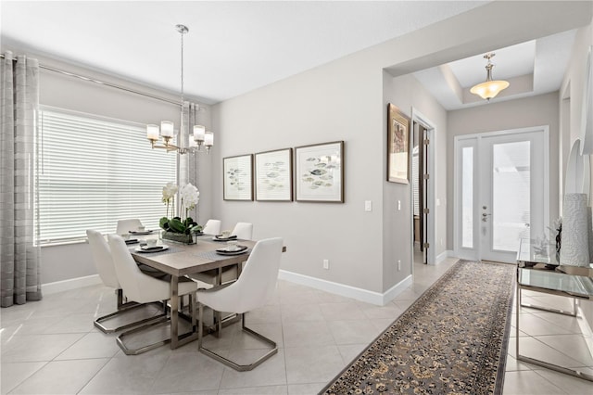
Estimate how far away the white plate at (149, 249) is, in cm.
249.6
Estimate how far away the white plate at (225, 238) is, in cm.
307.2
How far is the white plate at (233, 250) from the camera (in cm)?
239.6
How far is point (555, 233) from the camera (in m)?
2.434
